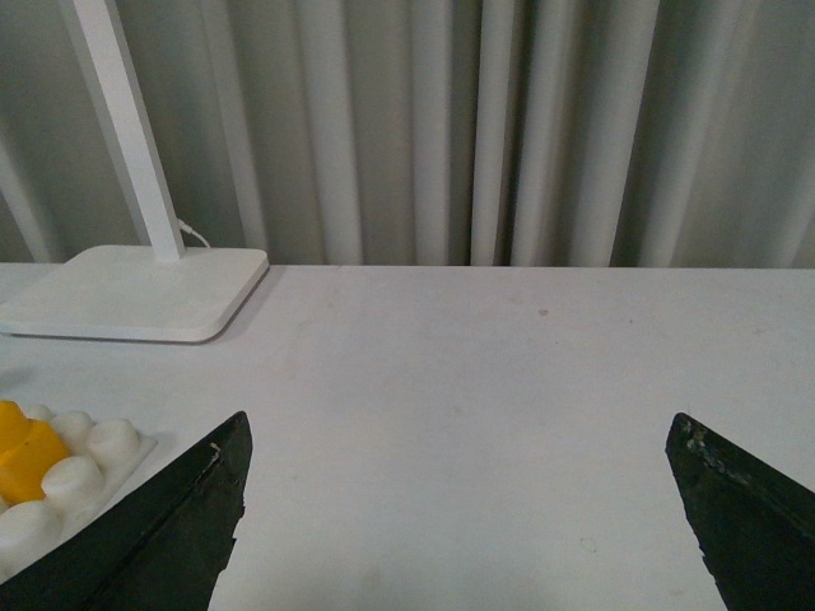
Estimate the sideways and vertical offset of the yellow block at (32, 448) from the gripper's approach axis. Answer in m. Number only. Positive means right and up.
[-0.210, -0.129]

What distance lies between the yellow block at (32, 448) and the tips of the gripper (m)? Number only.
0.274

